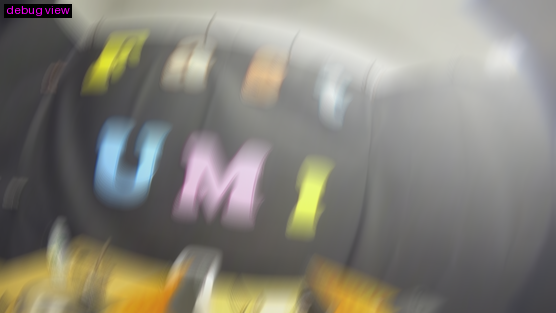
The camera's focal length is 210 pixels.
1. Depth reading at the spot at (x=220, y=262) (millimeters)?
804
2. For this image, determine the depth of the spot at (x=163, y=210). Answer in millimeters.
766
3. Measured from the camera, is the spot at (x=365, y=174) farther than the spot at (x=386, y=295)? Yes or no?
Yes
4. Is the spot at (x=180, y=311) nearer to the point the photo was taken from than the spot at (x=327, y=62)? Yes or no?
Yes
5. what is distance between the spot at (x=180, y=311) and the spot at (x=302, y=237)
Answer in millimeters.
958
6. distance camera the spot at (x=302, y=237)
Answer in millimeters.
949
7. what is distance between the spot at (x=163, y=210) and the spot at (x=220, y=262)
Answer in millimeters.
374
